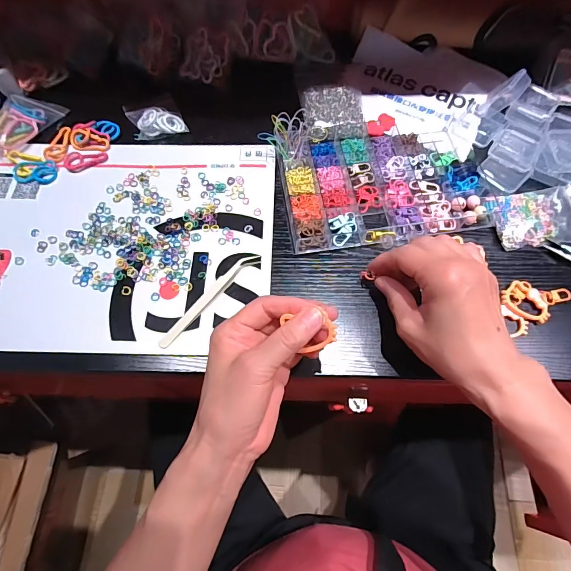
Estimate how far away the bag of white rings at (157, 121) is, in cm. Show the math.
Edges: (125, 111), (189, 132)
Actual size across the line of sight: about 8.0 cm
Apparent size = sqrt((189 - 125)^2 + (132 - 111)^2) = 67 px
Focal length: about 360 px
Depth = focal length * actual size / apparent size = 360 * 8.0 / 67 = 43.0 cm
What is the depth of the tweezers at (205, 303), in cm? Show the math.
Edges: (158, 345), (254, 255)
Actual size across the line of sight: about 12.5 cm
Apparent size = sqrt((254 - 158)^2 + (345 - 255)^2) = 132 px
Depth = focal length * actual size / apparent size = 360 * 12.5 / 132 = 34.1 cm
